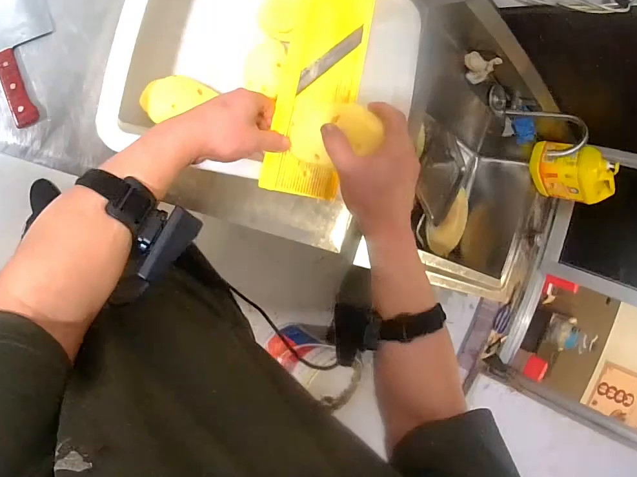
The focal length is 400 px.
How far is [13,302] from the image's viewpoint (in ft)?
0.641

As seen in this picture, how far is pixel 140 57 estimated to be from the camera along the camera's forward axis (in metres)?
0.412

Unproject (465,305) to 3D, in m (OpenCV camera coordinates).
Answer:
(0.562, 0.257, 1.423)

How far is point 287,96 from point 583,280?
1.591 m

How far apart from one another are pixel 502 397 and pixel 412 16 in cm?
119.5

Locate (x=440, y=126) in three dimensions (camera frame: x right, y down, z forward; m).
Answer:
(0.377, -0.333, 1.136)

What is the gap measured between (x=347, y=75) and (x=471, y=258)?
1.157m

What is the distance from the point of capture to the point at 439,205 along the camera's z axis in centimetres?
117.8

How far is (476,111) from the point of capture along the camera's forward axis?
3.989 ft

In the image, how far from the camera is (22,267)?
20.6 cm

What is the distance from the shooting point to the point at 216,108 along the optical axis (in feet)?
1.143

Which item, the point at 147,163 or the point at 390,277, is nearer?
the point at 147,163

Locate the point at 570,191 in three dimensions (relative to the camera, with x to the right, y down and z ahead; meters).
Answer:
(0.806, -0.135, 1.065)

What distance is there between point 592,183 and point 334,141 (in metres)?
1.056

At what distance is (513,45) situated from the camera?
745 millimetres

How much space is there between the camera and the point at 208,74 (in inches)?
19.56

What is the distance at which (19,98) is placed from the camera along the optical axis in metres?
0.333

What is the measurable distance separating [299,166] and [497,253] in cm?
133.8

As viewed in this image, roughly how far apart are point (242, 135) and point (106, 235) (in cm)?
16.1
